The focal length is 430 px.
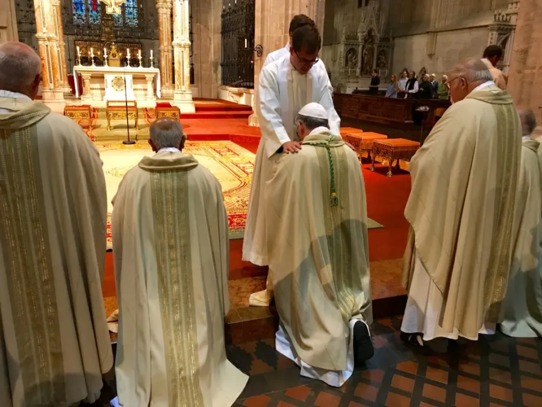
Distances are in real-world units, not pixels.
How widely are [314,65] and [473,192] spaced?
1.41m

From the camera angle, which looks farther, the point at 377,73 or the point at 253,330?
the point at 377,73

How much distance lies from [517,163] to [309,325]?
64.1 inches

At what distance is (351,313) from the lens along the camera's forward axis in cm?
261

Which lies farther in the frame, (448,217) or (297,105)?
(297,105)

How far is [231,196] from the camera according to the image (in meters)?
5.62

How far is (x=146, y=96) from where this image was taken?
12.4 m

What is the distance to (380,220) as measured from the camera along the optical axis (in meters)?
5.07

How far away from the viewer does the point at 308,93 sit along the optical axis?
3158 millimetres

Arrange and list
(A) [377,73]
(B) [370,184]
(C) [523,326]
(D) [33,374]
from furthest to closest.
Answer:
(A) [377,73] → (B) [370,184] → (C) [523,326] → (D) [33,374]

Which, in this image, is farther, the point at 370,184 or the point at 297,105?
the point at 370,184

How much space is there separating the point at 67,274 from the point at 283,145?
1.45 meters

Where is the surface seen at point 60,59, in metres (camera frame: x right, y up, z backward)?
(-6.16, 4.20, -12.63)

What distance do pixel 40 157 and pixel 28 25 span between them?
17.2 metres

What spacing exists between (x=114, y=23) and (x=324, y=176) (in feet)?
57.2

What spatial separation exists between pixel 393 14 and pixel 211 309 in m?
19.0

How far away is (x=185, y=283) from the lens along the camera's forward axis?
222cm

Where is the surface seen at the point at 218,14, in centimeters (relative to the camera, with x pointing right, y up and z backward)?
(-211, 759, -1731)

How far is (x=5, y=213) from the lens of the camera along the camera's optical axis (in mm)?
1918

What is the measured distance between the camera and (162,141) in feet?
6.85

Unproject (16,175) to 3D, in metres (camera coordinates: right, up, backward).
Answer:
(-1.11, 0.12, -1.89)

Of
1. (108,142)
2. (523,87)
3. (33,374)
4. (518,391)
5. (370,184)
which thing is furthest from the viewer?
(108,142)

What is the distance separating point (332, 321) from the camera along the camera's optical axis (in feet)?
8.25
